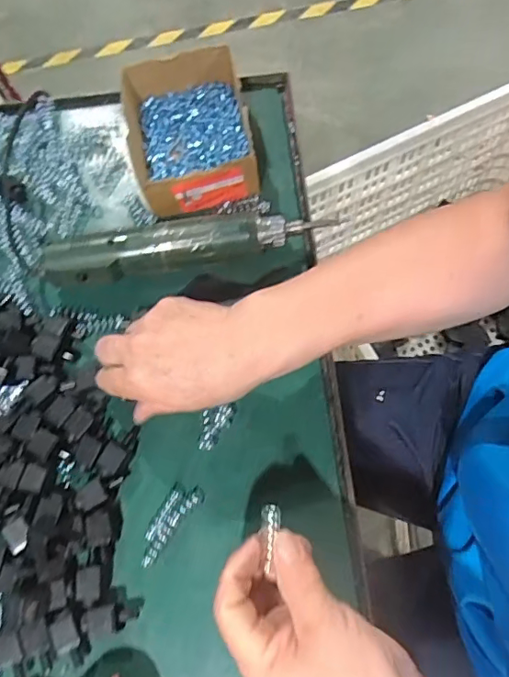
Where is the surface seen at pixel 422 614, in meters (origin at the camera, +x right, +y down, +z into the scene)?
(0.155, 0.255, 0.477)

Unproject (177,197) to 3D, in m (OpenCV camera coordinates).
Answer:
(-0.068, -0.125, 0.457)

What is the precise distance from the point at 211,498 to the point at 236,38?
5.323 feet

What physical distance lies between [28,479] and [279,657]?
227 millimetres

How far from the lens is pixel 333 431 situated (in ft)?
1.321

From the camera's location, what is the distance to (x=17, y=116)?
20.84 inches

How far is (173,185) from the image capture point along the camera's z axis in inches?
17.30

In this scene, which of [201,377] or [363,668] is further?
[201,377]

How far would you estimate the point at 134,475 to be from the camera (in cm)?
40.5

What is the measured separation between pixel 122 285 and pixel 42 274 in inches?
2.60

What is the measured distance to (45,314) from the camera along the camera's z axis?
1.494ft

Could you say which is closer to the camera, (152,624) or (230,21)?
(152,624)

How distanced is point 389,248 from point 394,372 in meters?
0.201

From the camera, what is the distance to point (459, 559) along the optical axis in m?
0.431

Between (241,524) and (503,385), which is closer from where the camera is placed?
(241,524)

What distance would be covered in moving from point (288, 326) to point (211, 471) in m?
0.140

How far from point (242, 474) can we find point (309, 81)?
1.579 meters

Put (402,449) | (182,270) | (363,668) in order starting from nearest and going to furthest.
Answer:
(363,668)
(182,270)
(402,449)

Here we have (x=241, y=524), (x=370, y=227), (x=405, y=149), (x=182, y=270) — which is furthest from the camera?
(x=370, y=227)

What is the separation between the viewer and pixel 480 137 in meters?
1.111

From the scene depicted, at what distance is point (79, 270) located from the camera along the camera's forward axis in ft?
1.401

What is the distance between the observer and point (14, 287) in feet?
1.512

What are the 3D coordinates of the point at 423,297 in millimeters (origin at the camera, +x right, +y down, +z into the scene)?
(112, -27, 345)
